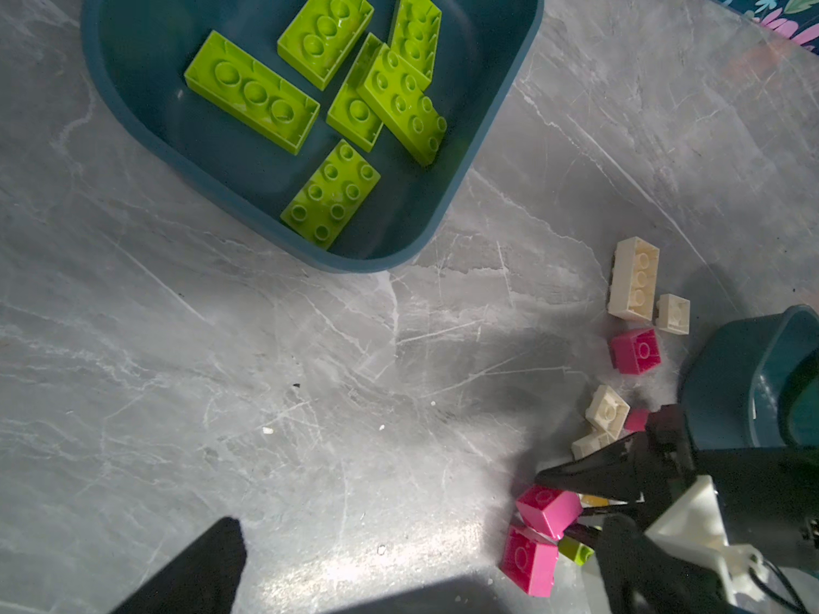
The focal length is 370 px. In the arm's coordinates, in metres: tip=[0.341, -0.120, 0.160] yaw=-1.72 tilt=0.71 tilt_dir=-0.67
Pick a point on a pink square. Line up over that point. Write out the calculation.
Pink square: pixel (549, 508)
Where the gripper would land: (330, 448)
Offset right in the picture ~ 0.143 m
Offset up in the picture ~ -0.042 m
Picture right, in the arm's axes = (cos(yaw), sin(yaw)) = (cos(-1.72), sin(-1.72)) = (-0.149, -0.989)
Picture up, in the arm's axes = (-sin(yaw), cos(yaw)) = (0.989, -0.149)
Move = offset right * picture right + offset up * picture up = 0.143 * (-0.149, -0.989) + (-0.042) * (0.989, -0.149) = (-0.063, -0.135) m
New position = tip + move = (0.341, -0.120) + (-0.063, -0.135) = (0.278, -0.255) m
Distance to move = sqrt((-0.063)**2 + (-0.135)**2) = 0.149 m
Lined up to begin with (within 0.02 m)? 0.149 >= 0.02, so no
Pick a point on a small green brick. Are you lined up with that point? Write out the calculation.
Small green brick: pixel (346, 178)
Where the gripper would land: (330, 448)
Offset right in the picture ~ 0.001 m
Offset up in the picture ~ 0.157 m
Picture right, in the arm's axes = (cos(yaw), sin(yaw)) = (cos(-1.72), sin(-1.72)) = (-0.149, -0.989)
Picture up, in the arm's axes = (-sin(yaw), cos(yaw)) = (0.989, -0.149)
Move = offset right * picture right + offset up * picture up = 0.001 * (-0.149, -0.989) + 0.157 * (0.989, -0.149) = (0.155, -0.024) m
New position = tip + move = (0.341, -0.120) + (0.155, -0.024) = (0.496, -0.144) m
Distance to move = sqrt(0.155**2 + (-0.024)**2) = 0.157 m
Lined up (within 0.02 m)? 0.157 >= 0.02, so no
